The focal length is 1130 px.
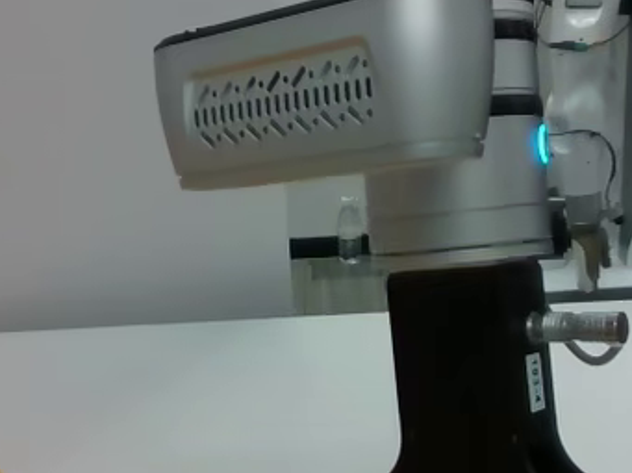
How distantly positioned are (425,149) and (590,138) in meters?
1.534

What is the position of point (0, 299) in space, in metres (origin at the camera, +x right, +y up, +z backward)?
(-0.221, -0.044, -0.783)

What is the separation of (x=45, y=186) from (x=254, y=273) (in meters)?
0.156

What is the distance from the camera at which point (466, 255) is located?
0.308 metres

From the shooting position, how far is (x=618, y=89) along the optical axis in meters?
1.935

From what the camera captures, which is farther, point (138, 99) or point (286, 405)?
point (138, 99)

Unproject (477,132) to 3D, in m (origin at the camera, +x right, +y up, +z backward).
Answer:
(0.041, 0.027, -0.294)

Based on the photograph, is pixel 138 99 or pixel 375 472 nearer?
pixel 375 472

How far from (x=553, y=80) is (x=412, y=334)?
152.4 centimetres

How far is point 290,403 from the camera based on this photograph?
0.641 meters

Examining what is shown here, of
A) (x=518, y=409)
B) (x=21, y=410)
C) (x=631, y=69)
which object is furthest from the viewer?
(x=631, y=69)

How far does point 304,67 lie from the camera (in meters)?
0.295

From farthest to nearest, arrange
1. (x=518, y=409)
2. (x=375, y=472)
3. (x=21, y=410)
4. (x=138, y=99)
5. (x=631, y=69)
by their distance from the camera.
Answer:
(x=631, y=69)
(x=138, y=99)
(x=21, y=410)
(x=375, y=472)
(x=518, y=409)

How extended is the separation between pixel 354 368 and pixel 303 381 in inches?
1.33

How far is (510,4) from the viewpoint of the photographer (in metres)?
0.309

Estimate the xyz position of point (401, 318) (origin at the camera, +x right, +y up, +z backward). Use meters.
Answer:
(0.024, -0.023, -0.324)

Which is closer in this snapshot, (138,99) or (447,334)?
(447,334)

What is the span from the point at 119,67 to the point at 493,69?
469 millimetres

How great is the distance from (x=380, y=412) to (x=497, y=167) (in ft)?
1.107

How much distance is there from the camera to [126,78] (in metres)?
0.735

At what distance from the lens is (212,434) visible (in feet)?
2.008

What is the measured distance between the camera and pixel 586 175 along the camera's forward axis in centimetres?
178.2

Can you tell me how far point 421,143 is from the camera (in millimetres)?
285
